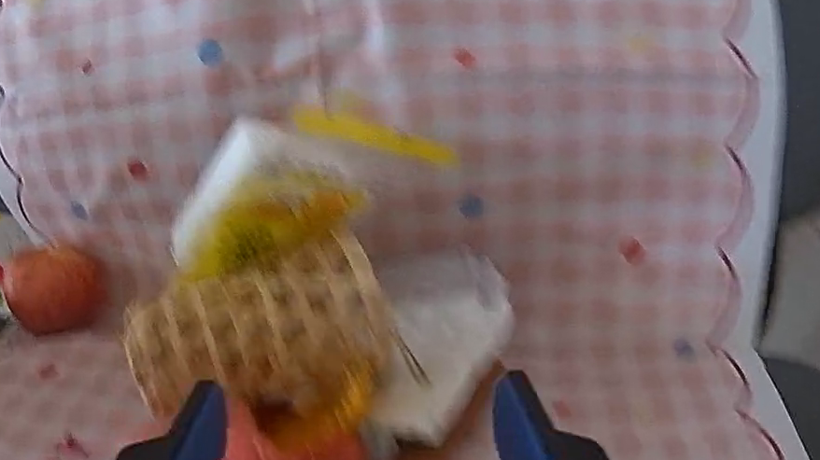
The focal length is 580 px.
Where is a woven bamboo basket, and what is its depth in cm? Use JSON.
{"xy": [282, 331], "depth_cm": 28.6}
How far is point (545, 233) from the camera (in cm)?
36.4
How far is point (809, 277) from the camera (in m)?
0.545
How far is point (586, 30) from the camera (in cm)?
30.9
